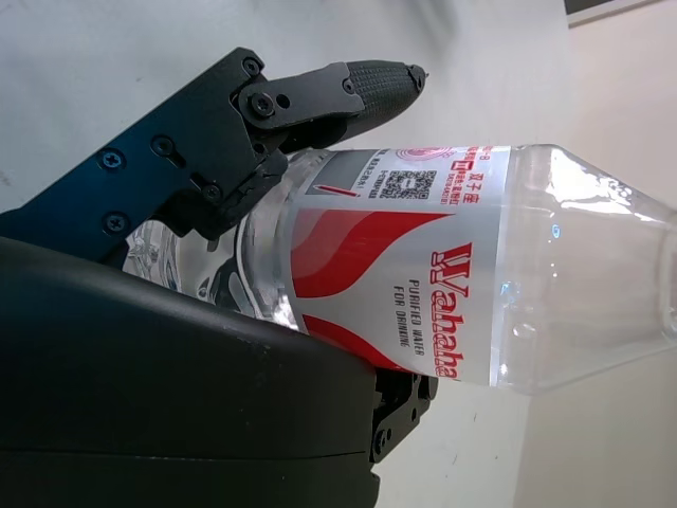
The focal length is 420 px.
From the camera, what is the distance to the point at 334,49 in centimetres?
26.4

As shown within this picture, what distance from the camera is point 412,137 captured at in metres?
0.348

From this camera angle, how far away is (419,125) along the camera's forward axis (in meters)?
0.357

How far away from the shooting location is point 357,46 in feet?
0.924

